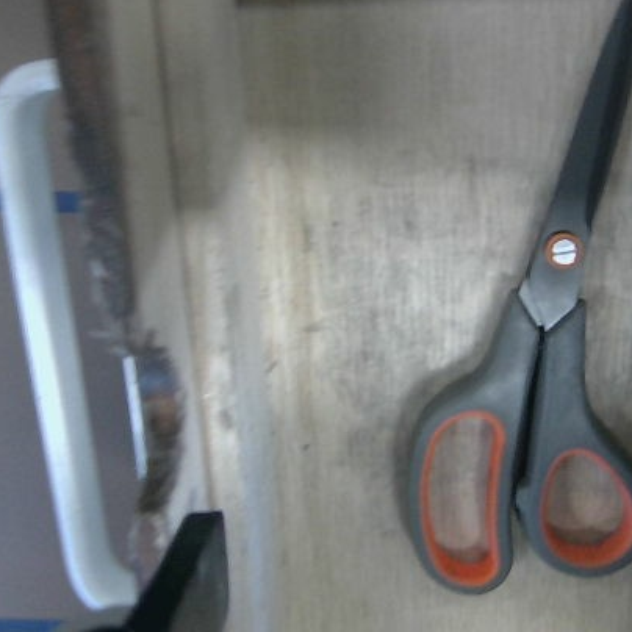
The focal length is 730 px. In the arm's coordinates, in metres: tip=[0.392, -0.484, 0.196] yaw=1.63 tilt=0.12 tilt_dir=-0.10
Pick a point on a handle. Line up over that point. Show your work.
Handle: pixel (581, 495)
Where the gripper would land: (431, 391)
Offset right in the picture ≈ 0.048 m
Offset up in the picture ≈ -0.038 m
Picture right, in the arm's axes = (cos(yaw), sin(yaw)) = (cos(1.63), sin(1.63)) = (-0.059, 0.998)
Picture up, in the arm's axes = (-sin(yaw), cos(yaw)) = (-0.998, -0.059)
Move = offset right · picture right + offset up · picture up = 0.048 · (-0.059, 0.998) + (-0.038) · (-0.998, -0.059) = (0.035, 0.050) m
Target = tip + move = (0.392, -0.484) + (0.035, 0.050) = (0.427, -0.434) m
Distance to move = √(0.035² + 0.050²) = 0.061 m
Lined up to begin with (within 0.02 m)? 0.061 ≥ 0.02, so no
